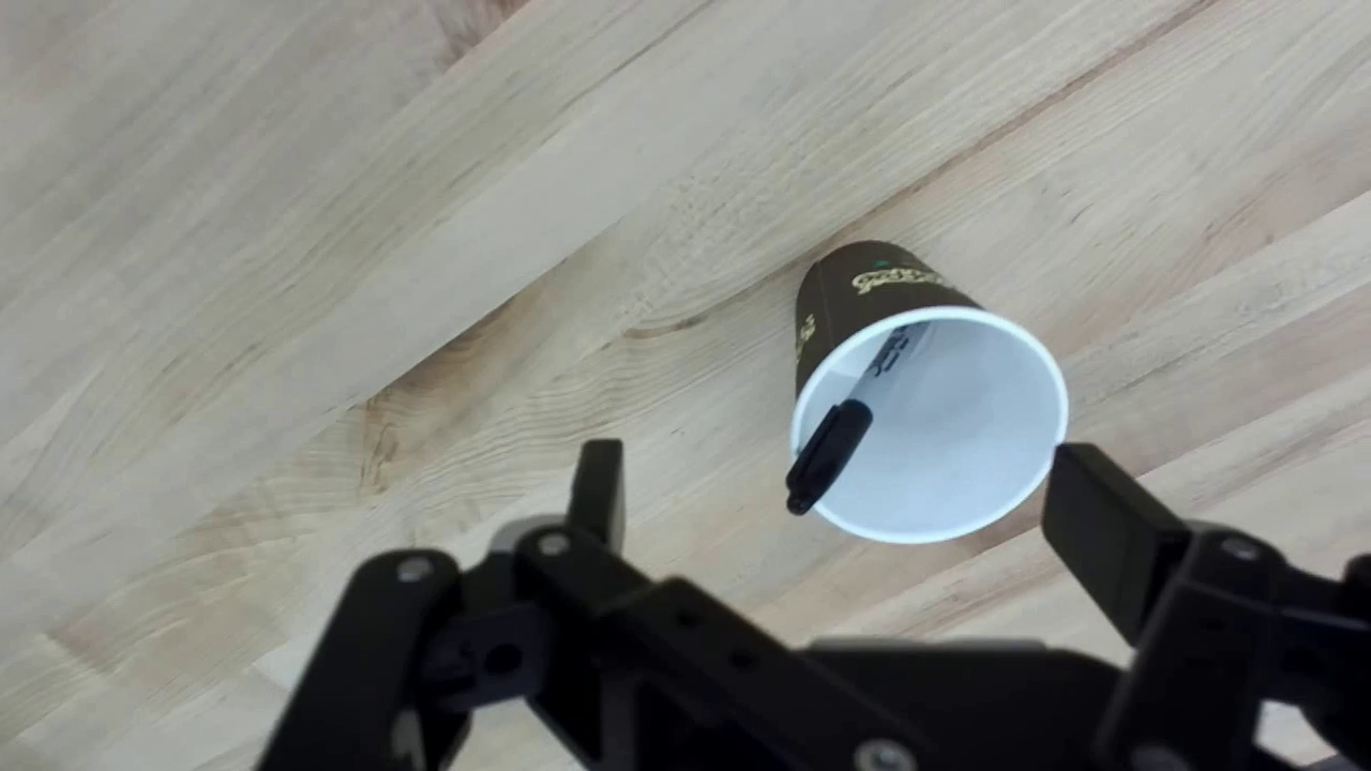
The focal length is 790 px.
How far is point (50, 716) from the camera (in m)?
0.481
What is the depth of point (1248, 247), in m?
0.336
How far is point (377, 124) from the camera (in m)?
0.312
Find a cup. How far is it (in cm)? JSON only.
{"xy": [857, 283], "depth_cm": 28.4}
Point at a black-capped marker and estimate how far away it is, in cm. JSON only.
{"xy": [830, 455], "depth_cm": 25.6}
